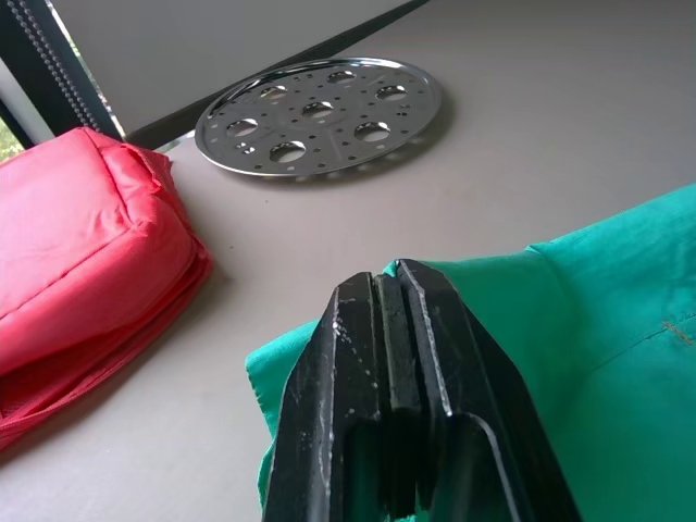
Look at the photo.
Q1. nearer the camera? the shorts at pixel (608, 360) or the surface at (44, 76)
A1. the shorts at pixel (608, 360)

Q2. depth from camera for the surface at (475, 132)
No need to be exact.
A2. roughly 309 mm

Q3. Work out how far the surface at (330, 318) is from the camera's viewpoint. No need to be exact.
A3. roughly 72 mm

Q4. What is the distance between the camera and the surface at (359, 177)? No need to be exact.
A4. roughly 290 mm

Q5. Camera distance of the surface at (455, 159)? No need to be exact.
A5. roughly 288 mm

